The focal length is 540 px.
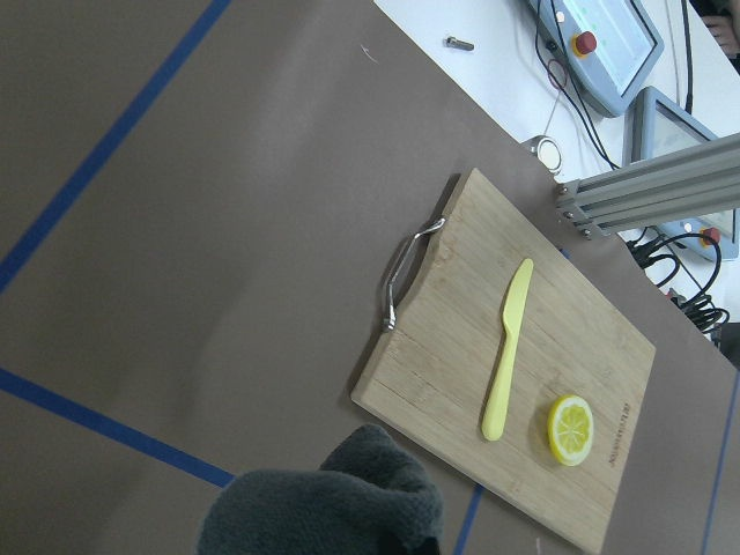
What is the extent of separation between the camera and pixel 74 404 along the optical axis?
0.31 metres

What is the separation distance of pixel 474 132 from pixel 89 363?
1.259ft

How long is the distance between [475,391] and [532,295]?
116 mm

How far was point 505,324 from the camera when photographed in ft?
1.59

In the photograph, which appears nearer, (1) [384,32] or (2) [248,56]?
(2) [248,56]

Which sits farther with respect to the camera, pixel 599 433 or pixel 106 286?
pixel 599 433

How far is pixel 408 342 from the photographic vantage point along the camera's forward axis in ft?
1.41

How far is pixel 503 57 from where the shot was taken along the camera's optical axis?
2.355ft

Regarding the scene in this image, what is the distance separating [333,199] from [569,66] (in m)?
0.52

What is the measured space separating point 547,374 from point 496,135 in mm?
238

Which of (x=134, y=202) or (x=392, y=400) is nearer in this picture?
(x=134, y=202)

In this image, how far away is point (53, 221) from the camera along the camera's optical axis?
1.040ft

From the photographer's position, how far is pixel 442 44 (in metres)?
0.66

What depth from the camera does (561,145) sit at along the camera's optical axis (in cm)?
76.5

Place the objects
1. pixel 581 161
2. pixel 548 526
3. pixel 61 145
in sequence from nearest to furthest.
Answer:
pixel 61 145 < pixel 548 526 < pixel 581 161

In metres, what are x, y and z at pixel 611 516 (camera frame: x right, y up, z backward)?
(0.254, -0.249, -0.567)

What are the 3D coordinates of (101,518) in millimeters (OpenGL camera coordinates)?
(-158, -139, -314)

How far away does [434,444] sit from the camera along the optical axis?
1.421ft

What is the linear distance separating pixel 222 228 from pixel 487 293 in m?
0.24

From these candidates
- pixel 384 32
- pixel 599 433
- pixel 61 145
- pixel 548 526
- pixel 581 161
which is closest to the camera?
pixel 61 145

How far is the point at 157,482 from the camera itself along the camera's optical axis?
1.093ft

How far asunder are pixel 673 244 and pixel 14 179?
0.89 m

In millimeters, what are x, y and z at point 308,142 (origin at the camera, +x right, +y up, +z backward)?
(-48, 107, -417)
